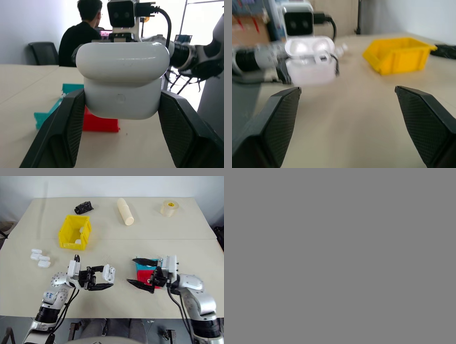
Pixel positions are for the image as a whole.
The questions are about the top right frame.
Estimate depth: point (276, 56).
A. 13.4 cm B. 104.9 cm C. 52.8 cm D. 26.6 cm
D. 26.6 cm
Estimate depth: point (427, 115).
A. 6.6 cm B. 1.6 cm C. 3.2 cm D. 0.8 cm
A. 6.6 cm
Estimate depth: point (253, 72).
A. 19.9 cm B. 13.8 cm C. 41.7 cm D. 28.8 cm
D. 28.8 cm
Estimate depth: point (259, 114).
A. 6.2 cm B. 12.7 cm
A. 6.2 cm
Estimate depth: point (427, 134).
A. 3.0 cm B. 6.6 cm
B. 6.6 cm
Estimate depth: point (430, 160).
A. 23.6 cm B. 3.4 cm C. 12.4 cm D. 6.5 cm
D. 6.5 cm
